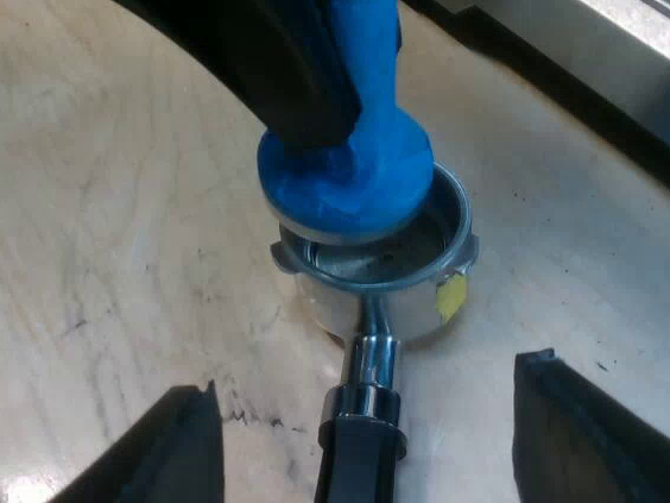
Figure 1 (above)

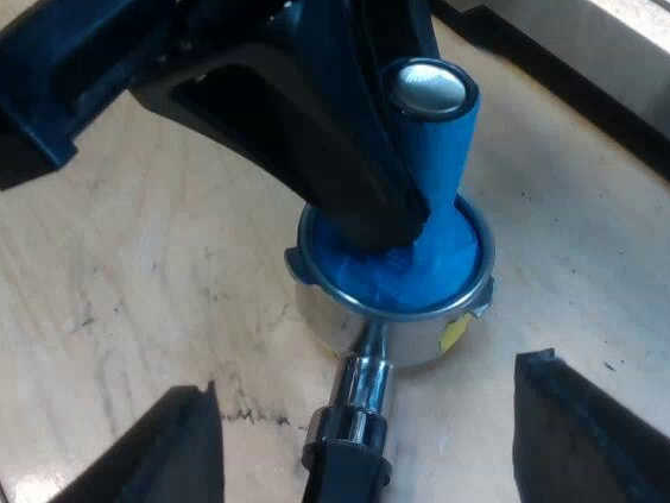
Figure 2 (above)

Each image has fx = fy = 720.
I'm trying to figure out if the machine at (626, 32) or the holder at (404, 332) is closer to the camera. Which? the holder
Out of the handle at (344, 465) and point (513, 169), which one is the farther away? point (513, 169)
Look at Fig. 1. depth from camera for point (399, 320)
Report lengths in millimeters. 217 mm
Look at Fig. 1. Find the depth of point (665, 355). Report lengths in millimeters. 232 mm
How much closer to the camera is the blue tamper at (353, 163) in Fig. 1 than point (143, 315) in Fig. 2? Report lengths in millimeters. 65 mm
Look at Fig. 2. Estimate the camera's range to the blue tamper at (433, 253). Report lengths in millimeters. 208 mm
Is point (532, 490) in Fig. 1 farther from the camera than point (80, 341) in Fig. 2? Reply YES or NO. NO
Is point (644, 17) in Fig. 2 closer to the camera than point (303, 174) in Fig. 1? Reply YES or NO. NO
